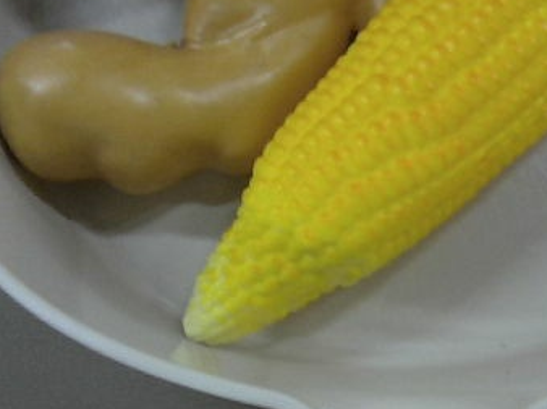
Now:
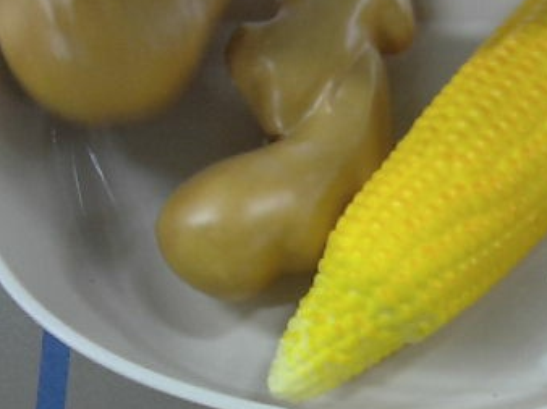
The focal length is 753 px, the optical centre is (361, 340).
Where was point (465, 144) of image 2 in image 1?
moved
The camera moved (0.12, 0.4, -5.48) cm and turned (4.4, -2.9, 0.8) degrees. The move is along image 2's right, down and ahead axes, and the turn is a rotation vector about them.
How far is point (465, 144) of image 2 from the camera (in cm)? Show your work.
In image 1: it moved, so can't triangulate
Depth ≈ 18.6 cm
